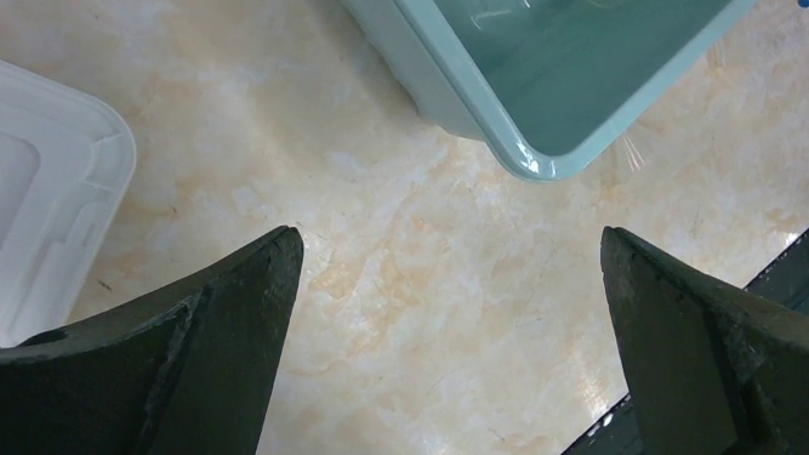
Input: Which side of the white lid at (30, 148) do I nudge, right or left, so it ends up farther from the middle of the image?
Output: Right.
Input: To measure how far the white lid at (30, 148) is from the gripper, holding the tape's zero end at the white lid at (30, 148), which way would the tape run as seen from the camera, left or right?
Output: Right.
